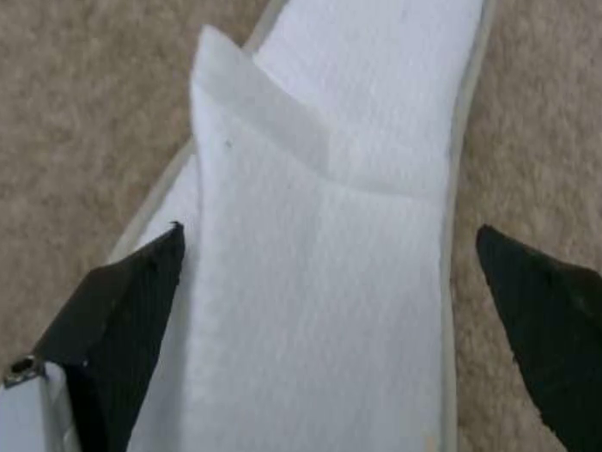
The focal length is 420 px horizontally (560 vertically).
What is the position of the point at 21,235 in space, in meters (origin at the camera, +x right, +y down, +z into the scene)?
(-0.089, 0.002, 0.130)

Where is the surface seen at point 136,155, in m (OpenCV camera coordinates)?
(-0.059, -0.019, 0.148)

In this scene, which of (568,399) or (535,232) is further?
(535,232)

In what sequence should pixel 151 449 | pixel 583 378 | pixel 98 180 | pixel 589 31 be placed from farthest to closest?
pixel 589 31 → pixel 98 180 → pixel 151 449 → pixel 583 378

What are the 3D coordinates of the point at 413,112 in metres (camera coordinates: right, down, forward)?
(0.048, -0.037, 0.180)

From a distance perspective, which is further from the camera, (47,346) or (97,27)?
(97,27)

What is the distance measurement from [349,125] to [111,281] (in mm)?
107

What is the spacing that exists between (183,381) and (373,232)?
0.079 m

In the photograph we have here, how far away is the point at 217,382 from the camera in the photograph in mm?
127

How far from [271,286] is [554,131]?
14.3 cm

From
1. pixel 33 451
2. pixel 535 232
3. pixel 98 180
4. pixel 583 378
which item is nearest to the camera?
pixel 33 451

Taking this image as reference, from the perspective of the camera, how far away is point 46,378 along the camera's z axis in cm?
7.4

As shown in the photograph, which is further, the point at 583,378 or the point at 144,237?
the point at 144,237

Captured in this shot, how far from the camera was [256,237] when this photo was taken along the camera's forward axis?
0.143 m

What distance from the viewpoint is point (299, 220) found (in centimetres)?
15.2

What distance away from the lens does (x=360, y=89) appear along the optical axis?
0.178m

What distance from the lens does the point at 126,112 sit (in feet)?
0.504

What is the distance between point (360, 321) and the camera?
0.481ft

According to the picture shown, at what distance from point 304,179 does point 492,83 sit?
10.2 cm

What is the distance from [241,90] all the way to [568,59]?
0.548ft

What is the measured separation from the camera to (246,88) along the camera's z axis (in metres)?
0.159

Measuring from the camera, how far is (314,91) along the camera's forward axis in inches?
6.81

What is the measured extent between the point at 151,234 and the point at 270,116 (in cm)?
5.5
